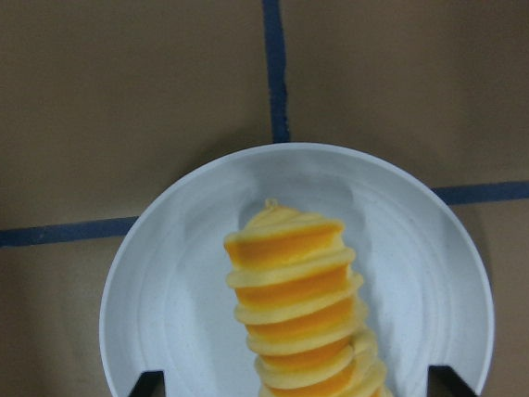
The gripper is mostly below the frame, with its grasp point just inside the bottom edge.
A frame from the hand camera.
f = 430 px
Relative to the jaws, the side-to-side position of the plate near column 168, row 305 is 6.4 centimeters to the left.
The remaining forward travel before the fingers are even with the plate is 8.1 centimeters.
